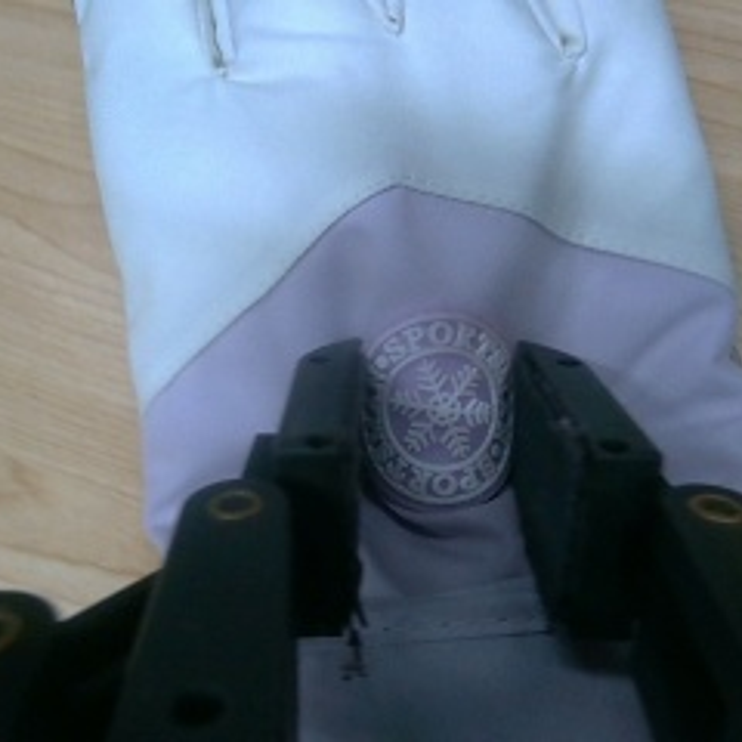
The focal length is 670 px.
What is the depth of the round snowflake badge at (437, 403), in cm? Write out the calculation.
Physical size ≈ 2.9 cm
Edge pixels: (437, 316), (437, 505)
Size in pixels = 505 - 316 = 189 px
Distance from the camera = focal length · physical size / size in pixels = 670 · 2.9 / 189 = 10.3 cm
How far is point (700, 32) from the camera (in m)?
0.152
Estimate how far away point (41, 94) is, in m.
0.166
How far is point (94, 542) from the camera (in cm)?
12.4
